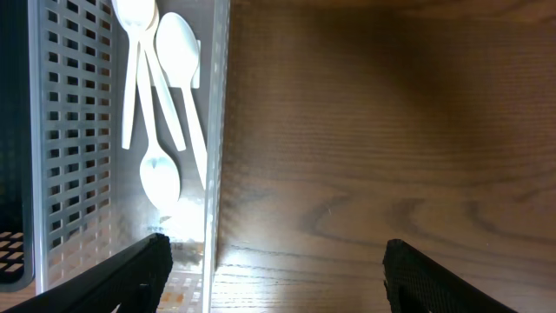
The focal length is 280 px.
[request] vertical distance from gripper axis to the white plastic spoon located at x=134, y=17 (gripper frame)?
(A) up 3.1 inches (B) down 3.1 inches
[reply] (A) up 3.1 inches
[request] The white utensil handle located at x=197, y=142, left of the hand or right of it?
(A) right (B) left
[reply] (B) left
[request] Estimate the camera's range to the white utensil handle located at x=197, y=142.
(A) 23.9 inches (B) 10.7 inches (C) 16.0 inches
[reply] (B) 10.7 inches
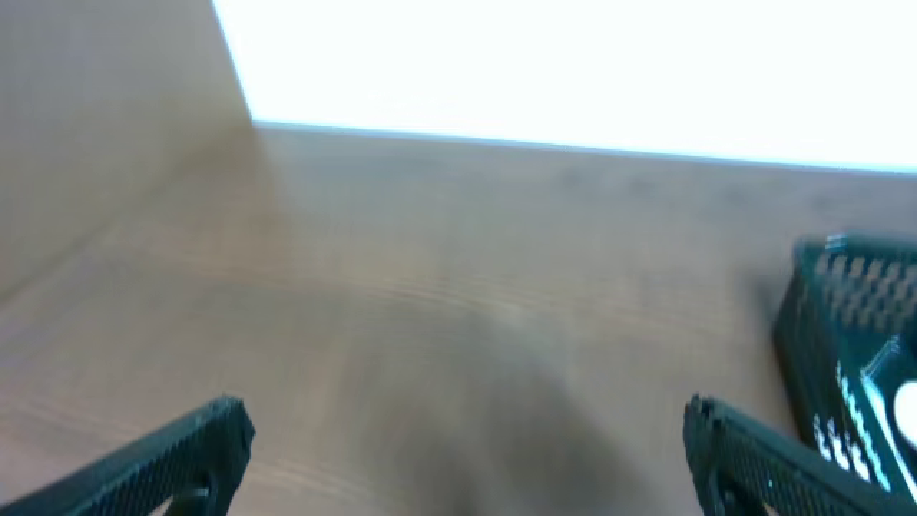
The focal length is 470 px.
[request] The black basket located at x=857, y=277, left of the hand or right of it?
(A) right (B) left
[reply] (A) right
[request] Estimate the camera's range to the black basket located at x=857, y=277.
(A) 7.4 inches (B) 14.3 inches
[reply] (B) 14.3 inches
